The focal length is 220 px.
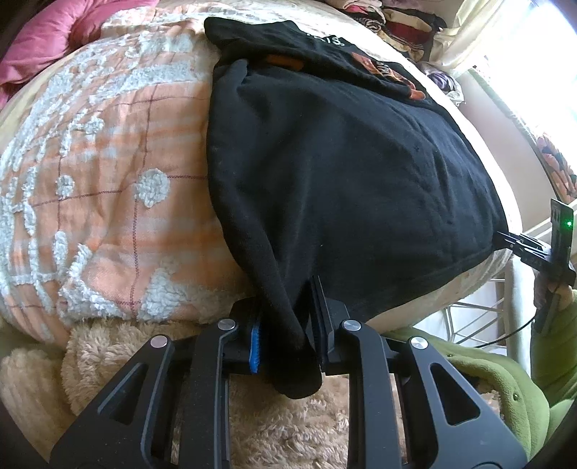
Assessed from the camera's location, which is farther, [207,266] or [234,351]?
[207,266]

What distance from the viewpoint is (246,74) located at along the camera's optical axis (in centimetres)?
16.2

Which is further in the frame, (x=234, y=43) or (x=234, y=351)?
(x=234, y=43)

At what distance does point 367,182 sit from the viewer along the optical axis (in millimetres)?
147

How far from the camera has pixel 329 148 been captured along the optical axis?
143 millimetres

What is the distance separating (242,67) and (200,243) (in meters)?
0.152

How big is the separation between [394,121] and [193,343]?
9.79 inches

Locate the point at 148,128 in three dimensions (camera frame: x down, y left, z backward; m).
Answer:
(-0.068, 0.093, -0.117)

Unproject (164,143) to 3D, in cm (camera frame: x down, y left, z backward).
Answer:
(-5.4, 7.7, -11.7)

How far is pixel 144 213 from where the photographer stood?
0.101 meters

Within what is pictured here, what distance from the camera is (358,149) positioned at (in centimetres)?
15.3

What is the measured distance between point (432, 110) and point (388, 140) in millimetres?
240

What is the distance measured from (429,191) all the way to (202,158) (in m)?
0.192

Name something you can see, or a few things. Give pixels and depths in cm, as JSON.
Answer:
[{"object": "fluffy beige blanket", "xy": [252, 414], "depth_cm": 7.4}, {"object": "black garment", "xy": [343, 173], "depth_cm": 14.1}]

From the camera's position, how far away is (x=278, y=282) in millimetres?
90

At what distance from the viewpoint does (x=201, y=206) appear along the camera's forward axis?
11.3 centimetres

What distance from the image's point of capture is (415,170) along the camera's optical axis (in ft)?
0.569

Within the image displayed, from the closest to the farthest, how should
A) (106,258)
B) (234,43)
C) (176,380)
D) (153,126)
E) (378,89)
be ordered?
1. (176,380)
2. (106,258)
3. (153,126)
4. (234,43)
5. (378,89)
